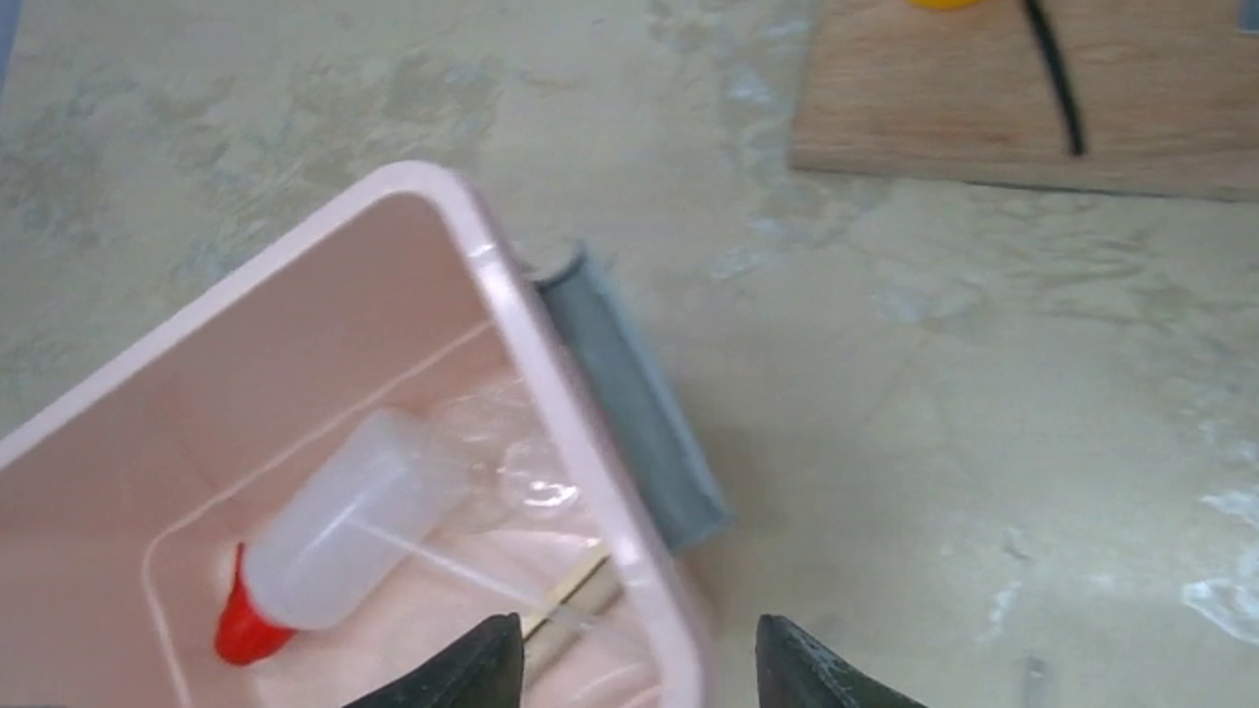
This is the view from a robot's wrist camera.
What's the bottle near 375,499's width? In inches, please. Leave out the unit. -> 2.3
Check the length of the bottle near 375,499. In inches, please. Leave out the unit. -> 6.0
The smooth pink plastic bin near 61,552 is how far from the camera? In inches, please. Leave out the unit. -> 14.1
